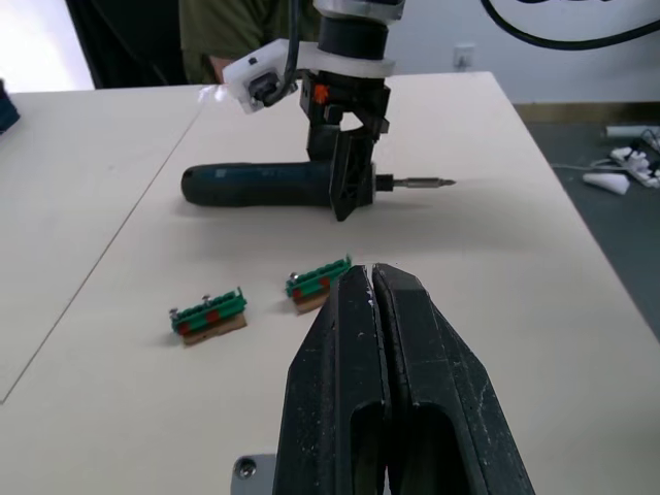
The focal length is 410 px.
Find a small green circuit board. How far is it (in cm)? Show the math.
Location: (198, 319)
Edges: (171, 327), (245, 301)
Size in the image = sqrt((245 - 171)**2 + (327 - 301)**2) = 78 px
Real size ~ 4.9 cm
Depth = focal length * real size / size in the image = 410 * 4.9 / 78 = 25.8 cm
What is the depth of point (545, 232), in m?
0.33
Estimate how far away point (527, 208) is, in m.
0.35
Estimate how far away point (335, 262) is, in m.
0.28
